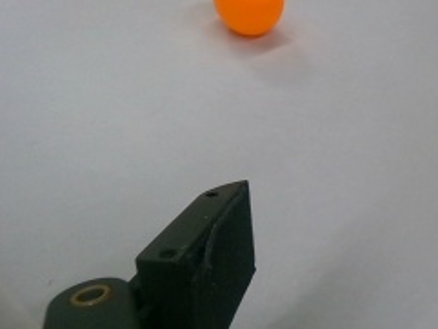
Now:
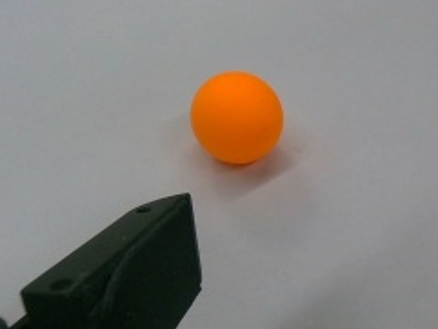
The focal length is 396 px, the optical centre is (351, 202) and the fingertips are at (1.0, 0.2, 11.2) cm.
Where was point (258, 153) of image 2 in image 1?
[265, 27]
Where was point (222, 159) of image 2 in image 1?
[238, 26]
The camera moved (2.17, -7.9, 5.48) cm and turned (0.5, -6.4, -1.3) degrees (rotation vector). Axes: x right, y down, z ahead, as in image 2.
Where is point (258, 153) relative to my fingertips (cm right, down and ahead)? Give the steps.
Match in image 1: (265, 27)
Lens distortion: small
Corrected for the turn = (265, 27) rotated by (-0.5, 6.4, 1.3) degrees = (314, 33)
Shift in y = 33 - 153 = -120 px
Pixels from centre = 33 - 202 = -169 px
Depth = (focal length * move down - pixels from centre * move ahead) / shift = (396 * (-7.9) - (-169) * 5.48) / (-120) = (-3128.4 - (-926.12)) / (-120) = -2202.28 / (-120) = 18.4 cm
Right of the camera = (x - centre x) * depth / focal length = (258 - 351) * 18.4 / 396 = -4.3 cm
Down from the camera = (y - centre y) * depth / focal length = (153 - 202) * 18.4 / 396 = -2.3 cm
From the fingertips = (right, down, depth) - fingertips = (-4.3, -2.3, 18.4) - (1.0, 0.2, 11.2) = (-5.3, -2.5, 7.2) cm
Between the fingers? no
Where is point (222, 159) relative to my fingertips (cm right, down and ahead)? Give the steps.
Match in image 1: (238, 26)
Lens distortion: small
Corrected for the turn = (238, 26) rotated by (-0.5, 6.4, 1.3) degrees = (289, 32)
Shift in y = 32 - 159 = -127 px
Pixels from centre = 32 - 202 = -170 px
Depth = (focal length * move down - pixels from centre * move ahead) / shift = (396 * (-7.9) - (-170) * 5.48) / (-127) = (-3128.4 - (-931.6)) / (-127) = -2196.8 / (-127) = 17.3 cm
Right of the camera = (x - centre x) * depth / focal length = (222 - 351) * 17.3 / 396 = -5.6 cm
Down from the camera = (y - centre y) * depth / focal length = (159 - 202) * 17.3 / 396 = -1.9 cm
From the fingertips = (right, down, depth) - fingertips = (-5.6, -1.9, 17.3) - (1.0, 0.2, 11.2) = (-6.6, -2.1, 6.1) cm
Between the fingers? no
